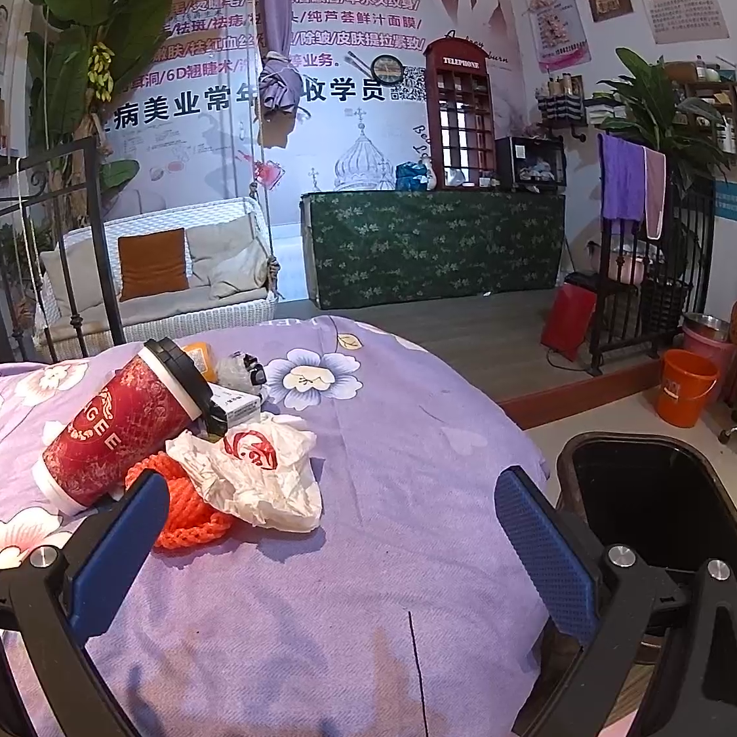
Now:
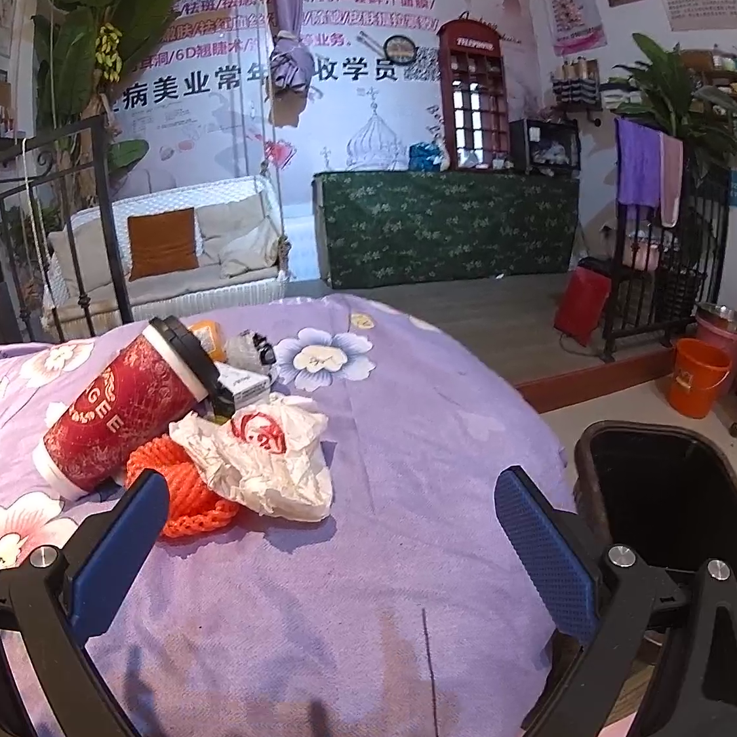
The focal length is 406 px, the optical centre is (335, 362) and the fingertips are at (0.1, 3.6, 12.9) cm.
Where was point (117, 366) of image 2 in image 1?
[114, 387]
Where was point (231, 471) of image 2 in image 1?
[225, 484]
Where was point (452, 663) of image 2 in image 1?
[438, 663]
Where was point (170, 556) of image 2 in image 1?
[167, 566]
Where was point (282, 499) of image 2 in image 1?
[274, 510]
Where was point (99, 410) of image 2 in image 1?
[97, 428]
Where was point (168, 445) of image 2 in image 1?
[165, 461]
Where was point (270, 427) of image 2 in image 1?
[261, 444]
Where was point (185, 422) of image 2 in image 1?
[180, 440]
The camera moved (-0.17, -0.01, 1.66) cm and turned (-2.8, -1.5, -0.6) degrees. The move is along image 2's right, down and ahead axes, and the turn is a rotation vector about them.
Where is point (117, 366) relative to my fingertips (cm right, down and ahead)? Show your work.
In image 1: (114, 387)
Lens distortion: too large to triangulate
Estimated depth ~ 30.1 cm
Right of the camera ~ -18.0 cm
Down from the camera ~ 0.4 cm
From the fingertips = (right, down, depth) - fingertips = (-18.0, 0.4, 30.1) - (0.1, 3.6, 12.9) = (-18.1, -3.2, 17.2) cm
If I closed now, would that point be between the fingertips? no
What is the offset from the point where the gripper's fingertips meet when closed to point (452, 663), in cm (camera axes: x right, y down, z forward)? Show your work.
In image 1: (438, 663)
Lens distortion: large, but it has little effect on this depth
Corrected for the turn = (438, 663) rotated by (2.8, 1.5, 0.6) degrees = (443, 636)
Parallax in y = 636 - 663 = -27 px
Pixels from centre = 636 - 362 = 274 px
Depth = (focal length * move down - pixels from centre * move ahead) / parallax = (406 * (-0.01) - 274 * 1.66) / (-27) = (-4.06 - 454.84) / (-27) = -458.9 / (-27) = 17.0 cm
Right of the camera ~ 6.4 cm
Down from the camera ~ 16.6 cm
From the fingertips = (right, down, depth) - fingertips = (6.4, 16.6, 17.0) - (0.1, 3.6, 12.9) = (6.3, 13.0, 4.1) cm
If I closed now, would that point be between the fingertips? no
